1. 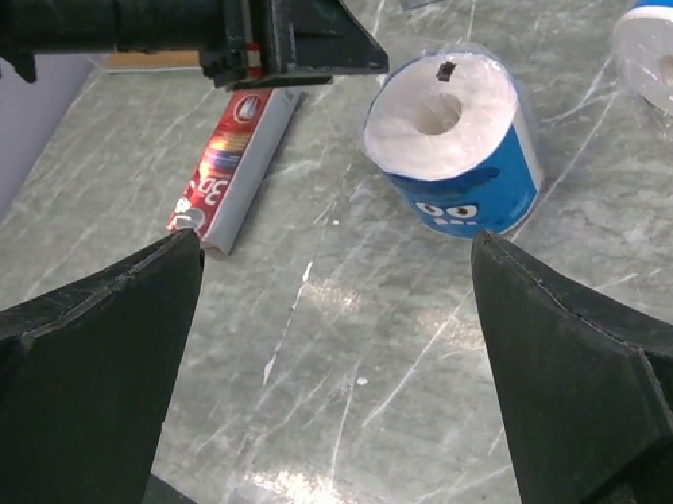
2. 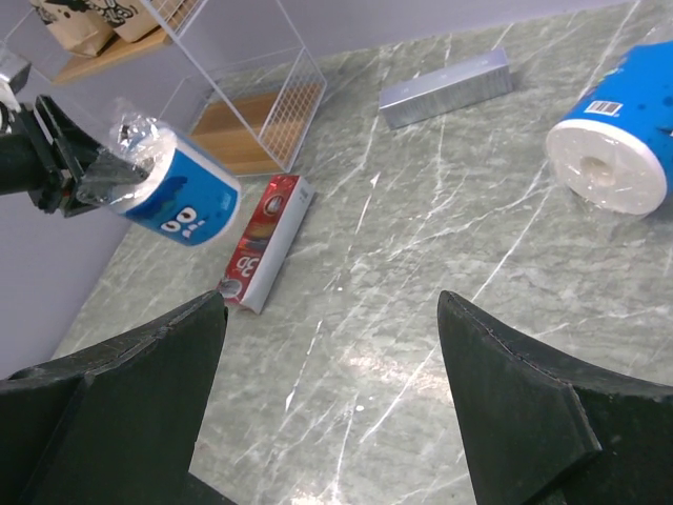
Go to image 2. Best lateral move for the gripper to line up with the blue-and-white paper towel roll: left.
